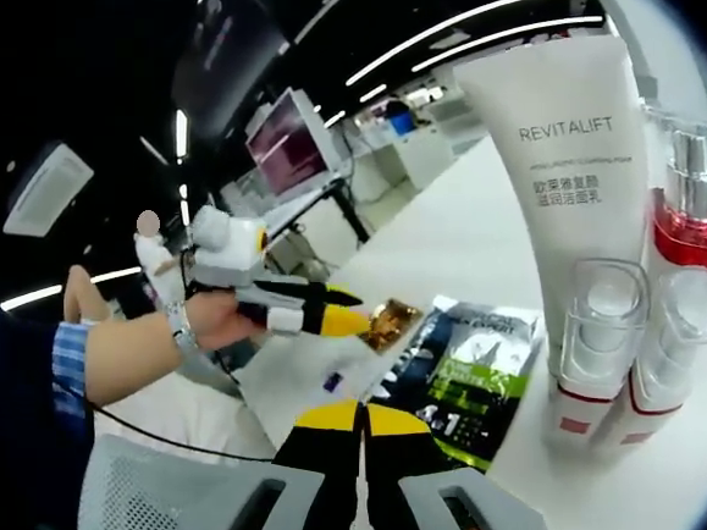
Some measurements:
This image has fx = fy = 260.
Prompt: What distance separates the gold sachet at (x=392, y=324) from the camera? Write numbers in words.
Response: eleven inches

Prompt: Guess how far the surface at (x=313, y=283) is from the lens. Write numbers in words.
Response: twelve inches

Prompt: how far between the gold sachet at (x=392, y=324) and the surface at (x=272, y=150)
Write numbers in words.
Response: twenty-five inches

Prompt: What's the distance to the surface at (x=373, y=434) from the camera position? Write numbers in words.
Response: three inches

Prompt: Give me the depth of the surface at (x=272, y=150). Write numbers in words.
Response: twenty-six inches

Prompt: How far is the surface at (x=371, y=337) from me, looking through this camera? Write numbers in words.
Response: eleven inches

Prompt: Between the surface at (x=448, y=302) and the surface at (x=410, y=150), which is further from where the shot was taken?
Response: the surface at (x=410, y=150)

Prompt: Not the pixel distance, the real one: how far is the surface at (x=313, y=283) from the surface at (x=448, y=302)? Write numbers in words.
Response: six inches

